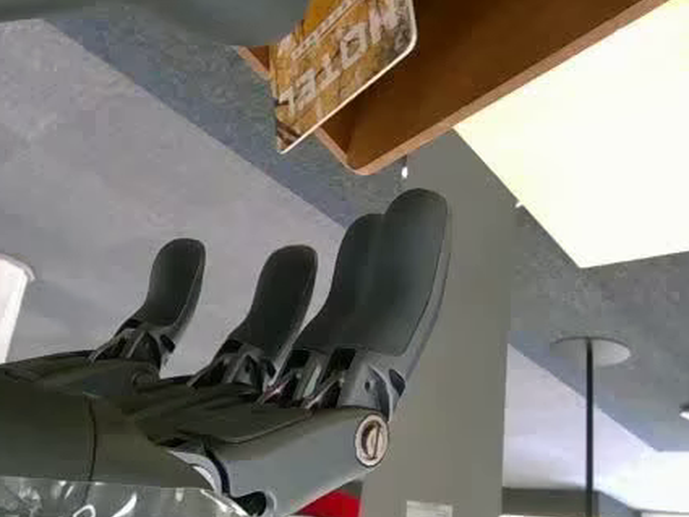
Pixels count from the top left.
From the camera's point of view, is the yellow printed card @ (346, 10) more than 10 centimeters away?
Yes.
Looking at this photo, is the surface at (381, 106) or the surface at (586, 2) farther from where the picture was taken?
The surface at (381, 106).
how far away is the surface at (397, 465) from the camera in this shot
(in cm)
~93.0 centimeters.
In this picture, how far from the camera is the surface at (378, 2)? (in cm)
~14.6 centimeters.
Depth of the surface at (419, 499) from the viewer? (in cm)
~92.1 centimeters.
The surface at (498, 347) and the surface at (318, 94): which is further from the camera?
The surface at (498, 347).
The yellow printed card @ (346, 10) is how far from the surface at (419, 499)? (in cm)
~85.8 centimeters.
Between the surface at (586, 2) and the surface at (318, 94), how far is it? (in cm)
~6.0 centimeters.
